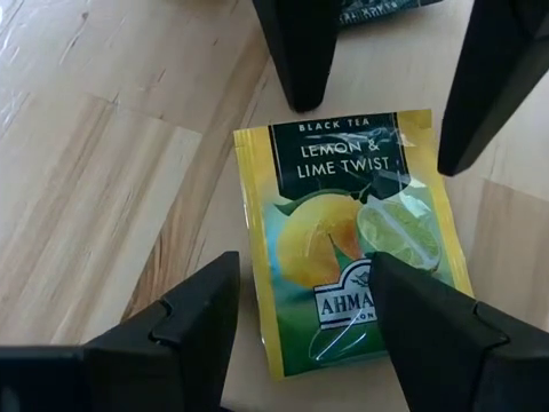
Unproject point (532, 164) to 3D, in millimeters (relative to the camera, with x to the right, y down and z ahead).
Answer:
(90, -15, 127)

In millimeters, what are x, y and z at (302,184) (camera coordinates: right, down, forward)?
(8, -6, 109)

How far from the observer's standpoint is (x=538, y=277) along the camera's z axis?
120 mm

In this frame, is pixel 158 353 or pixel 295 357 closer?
pixel 158 353

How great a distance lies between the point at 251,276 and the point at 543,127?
116 millimetres

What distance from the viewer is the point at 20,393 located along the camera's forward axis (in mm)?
34

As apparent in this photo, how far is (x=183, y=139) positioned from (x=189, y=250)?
37mm

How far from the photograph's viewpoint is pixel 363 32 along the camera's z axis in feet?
0.449

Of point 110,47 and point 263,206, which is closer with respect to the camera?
point 263,206

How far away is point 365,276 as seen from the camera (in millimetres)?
105

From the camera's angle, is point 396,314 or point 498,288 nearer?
point 396,314

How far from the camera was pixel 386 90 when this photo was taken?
132mm

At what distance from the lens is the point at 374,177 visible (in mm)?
110

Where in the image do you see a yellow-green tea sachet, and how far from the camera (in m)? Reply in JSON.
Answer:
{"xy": [360, 239], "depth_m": 0.106}

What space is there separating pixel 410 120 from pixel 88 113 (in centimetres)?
10.5

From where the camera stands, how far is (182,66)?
0.130m

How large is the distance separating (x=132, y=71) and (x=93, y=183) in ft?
0.135

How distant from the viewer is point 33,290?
114mm
